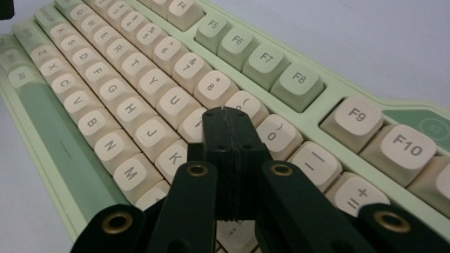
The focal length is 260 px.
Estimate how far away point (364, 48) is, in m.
0.163
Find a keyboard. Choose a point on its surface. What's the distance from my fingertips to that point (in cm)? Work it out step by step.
Where the fingertips would meet: pixel (220, 126), depth: about 11.2 cm
Keyboard: pixel (127, 57), depth: about 15.2 cm
Ahead = object depth - fingertip depth = 15.2 - 11.2 = 4.0 cm
Right of the fingertips: about -5.2 cm
Down from the fingertips: about -3.9 cm
Total distance = sqrt(ahead^2 + right^2 + down^2) = sqrt(4.0^2 + (-5.2)^2 + (-3.9)^2) = 7.6 cm
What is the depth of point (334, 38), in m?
0.172
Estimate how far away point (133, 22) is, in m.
0.162
